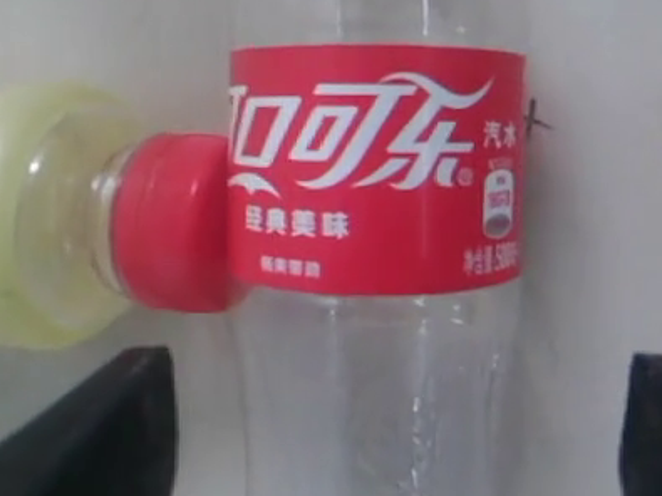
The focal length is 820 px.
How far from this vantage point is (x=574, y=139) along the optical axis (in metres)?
0.190

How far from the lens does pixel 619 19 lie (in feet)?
0.600

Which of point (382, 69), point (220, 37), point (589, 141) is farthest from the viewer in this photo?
point (220, 37)

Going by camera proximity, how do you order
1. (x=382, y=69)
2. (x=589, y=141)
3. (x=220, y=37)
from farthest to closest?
(x=220, y=37) → (x=589, y=141) → (x=382, y=69)

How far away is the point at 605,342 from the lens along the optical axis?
19.5 cm

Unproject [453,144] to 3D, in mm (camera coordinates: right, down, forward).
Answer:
(21, -18, 140)

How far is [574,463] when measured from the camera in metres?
0.201

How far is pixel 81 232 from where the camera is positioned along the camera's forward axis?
18.3 cm

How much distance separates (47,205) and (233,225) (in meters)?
0.045

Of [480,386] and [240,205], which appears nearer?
[240,205]

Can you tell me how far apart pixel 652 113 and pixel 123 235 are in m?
0.120

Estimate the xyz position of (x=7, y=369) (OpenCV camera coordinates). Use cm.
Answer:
(-9.6, 3.6, 26.0)

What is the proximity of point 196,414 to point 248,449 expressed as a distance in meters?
0.018

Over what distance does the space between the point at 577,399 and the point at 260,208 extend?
0.322 ft

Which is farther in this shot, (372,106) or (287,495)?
(287,495)

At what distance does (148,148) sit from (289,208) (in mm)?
48

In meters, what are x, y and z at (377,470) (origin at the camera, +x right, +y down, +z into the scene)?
(0.012, 0.056, 0.212)

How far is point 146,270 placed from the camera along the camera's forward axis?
0.176 meters

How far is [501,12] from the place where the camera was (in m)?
0.192

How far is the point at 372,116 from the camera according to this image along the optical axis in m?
0.138

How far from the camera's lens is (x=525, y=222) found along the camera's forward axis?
0.647ft

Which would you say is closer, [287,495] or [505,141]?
[505,141]
